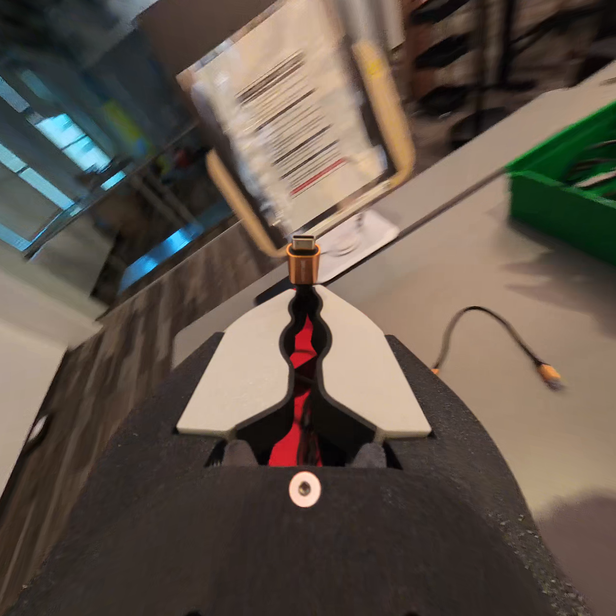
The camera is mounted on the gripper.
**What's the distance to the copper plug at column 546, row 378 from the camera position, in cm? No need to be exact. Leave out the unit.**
33

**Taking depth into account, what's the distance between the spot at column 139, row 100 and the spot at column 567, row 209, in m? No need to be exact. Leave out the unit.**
6.34

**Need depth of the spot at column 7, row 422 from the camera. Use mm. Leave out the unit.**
2079

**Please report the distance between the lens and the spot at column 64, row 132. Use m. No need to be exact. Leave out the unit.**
4.54

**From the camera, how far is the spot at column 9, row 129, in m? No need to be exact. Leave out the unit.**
3.86

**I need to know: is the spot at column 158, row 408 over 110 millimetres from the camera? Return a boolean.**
False

